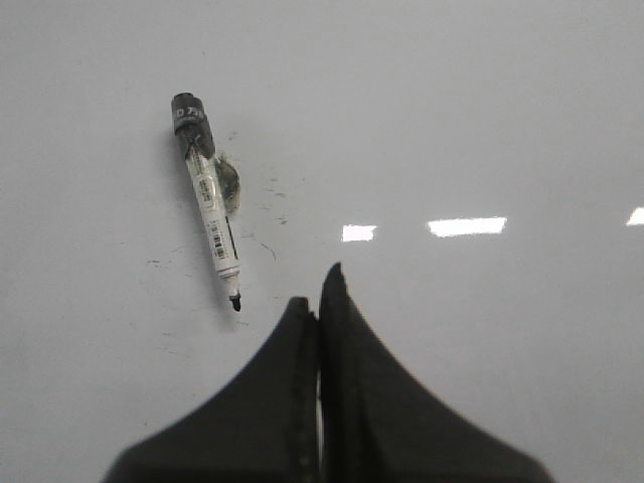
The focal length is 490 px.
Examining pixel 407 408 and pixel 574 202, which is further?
pixel 574 202

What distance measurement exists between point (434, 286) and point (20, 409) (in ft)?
0.896

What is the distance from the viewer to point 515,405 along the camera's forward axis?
0.320 m

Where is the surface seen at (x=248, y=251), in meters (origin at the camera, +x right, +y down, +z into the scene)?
(-0.049, 0.021, 0.324)

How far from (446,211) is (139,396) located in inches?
9.09

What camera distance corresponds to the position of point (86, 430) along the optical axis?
1.020ft

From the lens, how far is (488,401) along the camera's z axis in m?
0.320

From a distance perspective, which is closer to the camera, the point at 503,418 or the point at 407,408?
the point at 407,408

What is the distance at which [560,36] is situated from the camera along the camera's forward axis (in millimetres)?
339

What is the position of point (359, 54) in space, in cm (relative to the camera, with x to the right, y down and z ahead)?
(2.5, -11.2, 33.8)

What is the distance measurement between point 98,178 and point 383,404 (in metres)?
0.301

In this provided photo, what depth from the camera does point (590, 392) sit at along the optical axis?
32.1 cm

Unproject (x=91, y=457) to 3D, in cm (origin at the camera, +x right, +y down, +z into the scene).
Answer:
(-14.4, 14.8, 31.0)

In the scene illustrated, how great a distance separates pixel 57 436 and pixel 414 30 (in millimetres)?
350

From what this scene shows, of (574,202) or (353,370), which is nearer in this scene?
(353,370)

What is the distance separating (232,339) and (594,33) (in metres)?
0.318

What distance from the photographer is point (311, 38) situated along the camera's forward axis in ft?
1.109

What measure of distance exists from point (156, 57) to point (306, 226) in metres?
0.152

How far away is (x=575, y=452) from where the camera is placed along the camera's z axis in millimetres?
317

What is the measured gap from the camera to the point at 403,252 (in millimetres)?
328

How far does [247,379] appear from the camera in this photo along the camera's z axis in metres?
0.082
